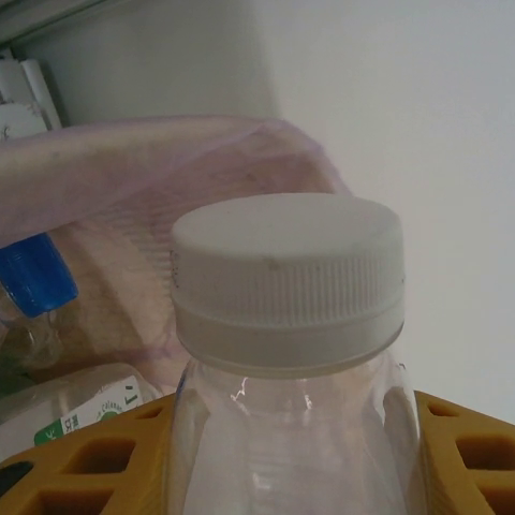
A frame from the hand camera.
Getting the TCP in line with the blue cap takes 88 mm left and 9 mm up.
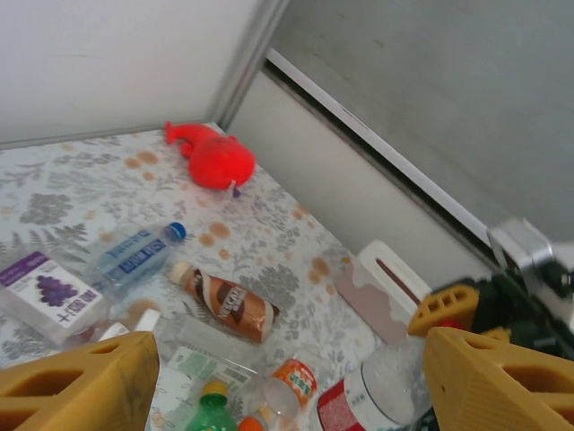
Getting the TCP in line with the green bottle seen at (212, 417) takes 79 mm left and 281 mm down.
